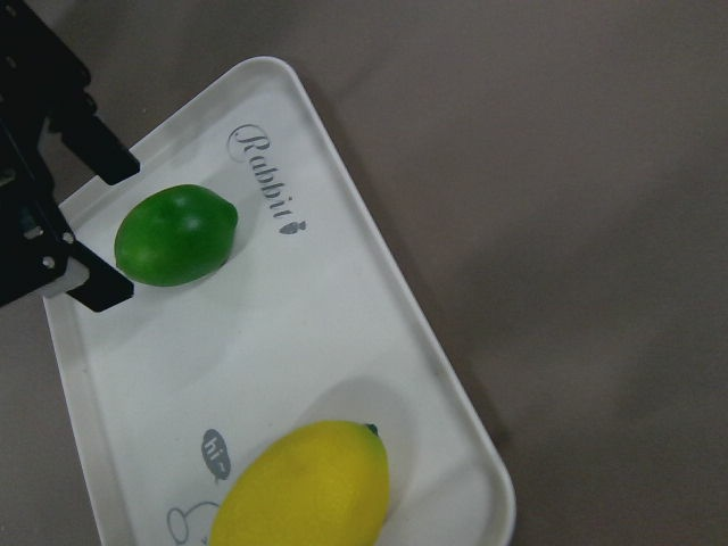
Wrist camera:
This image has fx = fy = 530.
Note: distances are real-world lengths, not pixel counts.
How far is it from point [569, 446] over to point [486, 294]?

3.0 in

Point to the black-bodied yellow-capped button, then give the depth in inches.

No black-bodied yellow-capped button in view

